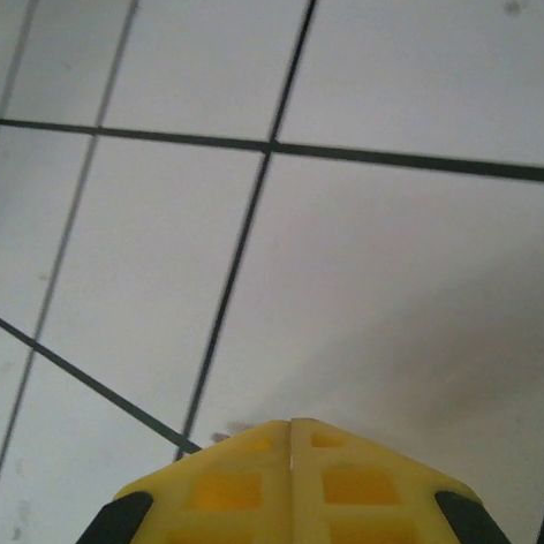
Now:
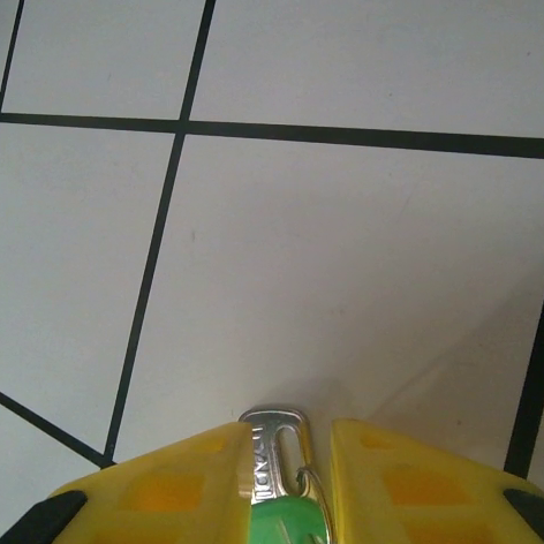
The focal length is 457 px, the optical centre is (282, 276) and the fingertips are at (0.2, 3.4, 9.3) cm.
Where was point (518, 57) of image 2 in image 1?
out of view
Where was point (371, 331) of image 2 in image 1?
[439, 336]
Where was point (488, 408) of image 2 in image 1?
out of view
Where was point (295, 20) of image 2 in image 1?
[380, 56]
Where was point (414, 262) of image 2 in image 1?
[482, 277]
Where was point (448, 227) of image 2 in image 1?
[516, 247]
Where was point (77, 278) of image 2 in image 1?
[163, 277]
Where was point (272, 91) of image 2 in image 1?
[355, 119]
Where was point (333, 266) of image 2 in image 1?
[406, 278]
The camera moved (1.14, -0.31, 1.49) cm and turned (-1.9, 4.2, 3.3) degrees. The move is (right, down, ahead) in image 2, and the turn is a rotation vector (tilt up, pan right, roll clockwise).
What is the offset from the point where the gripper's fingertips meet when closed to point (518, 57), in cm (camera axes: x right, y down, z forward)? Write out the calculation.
Same point in image 1: out of view, so can't triangulate
Depth ≈ 8.9 cm
Right of the camera = (x - centre x) * depth / focal length = (518 - 282) * 8.9 / 457 = 4.6 cm
Down from the camera = (y - centre y) * depth / focal length = (57 - 276) * 8.9 / 457 = -4.3 cm
From the fingertips = (right, down, depth) - fingertips = (4.6, -4.3, 8.9) - (0.2, 3.4, 9.3) = (4.4, -7.7, -0.4) cm
Between the fingers? no
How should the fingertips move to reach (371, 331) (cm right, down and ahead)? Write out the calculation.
Same point in image 1: (439, 336)
Lens distortion: small
Corrected for the turn = (439, 336) rotated by (1.9, -4.2, -3.3) degrees = (405, 312)
Shift in x = 405 - 371 = 34 px
Pixels from centre = 405 - 282 = 123 px
Depth = (focal length * move right - pixels from centre * move ahead) / shift = (457 * 1.14 - 123 * 1.49) / 34 = (520.98 - 183.27) / 34 = 337.71 / 34 = 9.9 cm
Right of the camera = (x - centre x) * depth / focal length = (371 - 282) * 9.9 / 457 = 1.9 cm
Down from the camera = (y - centre y) * depth / focal length = (331 - 276) * 9.9 / 457 = 1.2 cm
From the fingertips = (right, down, depth) - fingertips = (1.9, 1.2, 9.9) - (0.2, 3.4, 9.3) = (1.7, -2.2, 0.6) cm
Between the fingers? no
